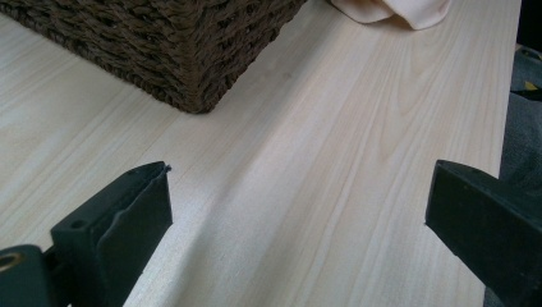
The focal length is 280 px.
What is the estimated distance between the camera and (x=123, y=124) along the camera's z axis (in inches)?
6.19

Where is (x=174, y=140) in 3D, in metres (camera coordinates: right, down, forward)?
(-0.055, -0.008, 0.157)

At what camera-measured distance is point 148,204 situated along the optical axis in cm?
7.8

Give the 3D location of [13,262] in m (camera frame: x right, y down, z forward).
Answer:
(-0.051, 0.021, 0.054)

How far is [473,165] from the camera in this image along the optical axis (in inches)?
6.94

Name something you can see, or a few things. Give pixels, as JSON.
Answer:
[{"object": "loose beige sock", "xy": [398, 9]}]

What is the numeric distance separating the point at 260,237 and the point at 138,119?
96 mm

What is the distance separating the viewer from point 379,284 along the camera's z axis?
136mm

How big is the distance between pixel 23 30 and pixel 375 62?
240 millimetres

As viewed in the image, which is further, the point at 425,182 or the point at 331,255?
the point at 425,182

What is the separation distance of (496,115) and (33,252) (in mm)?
260

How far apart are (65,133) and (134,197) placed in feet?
0.37

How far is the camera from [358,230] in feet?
0.48

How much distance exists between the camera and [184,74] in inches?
5.25

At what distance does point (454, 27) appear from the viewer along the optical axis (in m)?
0.24

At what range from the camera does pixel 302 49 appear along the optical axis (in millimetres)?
203

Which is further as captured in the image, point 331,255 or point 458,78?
point 458,78

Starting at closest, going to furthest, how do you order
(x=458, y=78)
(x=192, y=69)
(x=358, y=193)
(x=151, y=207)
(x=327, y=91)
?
1. (x=151, y=207)
2. (x=192, y=69)
3. (x=358, y=193)
4. (x=327, y=91)
5. (x=458, y=78)
